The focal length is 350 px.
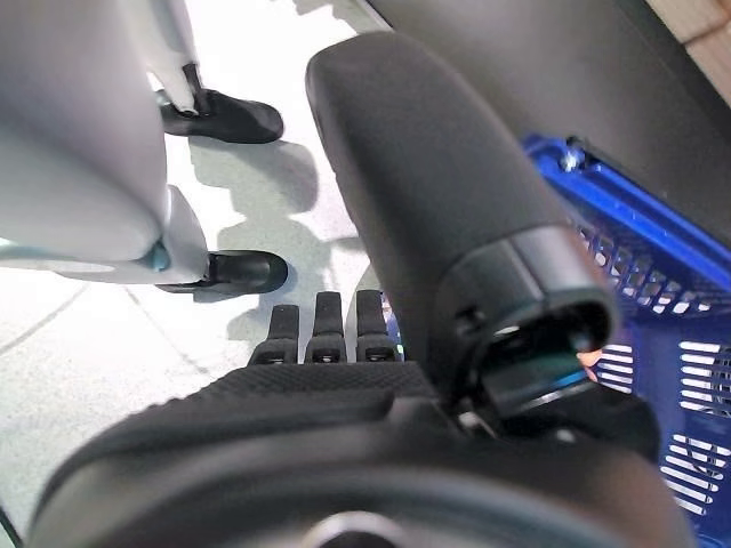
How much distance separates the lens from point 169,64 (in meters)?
0.392

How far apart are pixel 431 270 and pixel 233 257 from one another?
0.485 meters

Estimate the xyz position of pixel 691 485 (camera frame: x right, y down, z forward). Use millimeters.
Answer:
(377, 250, 387)

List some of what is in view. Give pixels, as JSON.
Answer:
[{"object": "basket", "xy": [674, 331]}]

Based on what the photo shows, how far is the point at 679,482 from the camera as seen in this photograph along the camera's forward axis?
398 millimetres

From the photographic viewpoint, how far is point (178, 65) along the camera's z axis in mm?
399

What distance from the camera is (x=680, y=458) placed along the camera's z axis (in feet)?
1.359

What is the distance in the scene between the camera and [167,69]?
0.400 m

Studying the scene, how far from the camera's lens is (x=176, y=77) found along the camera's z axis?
1.361ft

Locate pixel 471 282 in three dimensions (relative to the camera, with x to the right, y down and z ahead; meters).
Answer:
(0.017, 0.002, 0.054)

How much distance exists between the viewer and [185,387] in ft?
1.664

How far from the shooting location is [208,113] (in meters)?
0.506
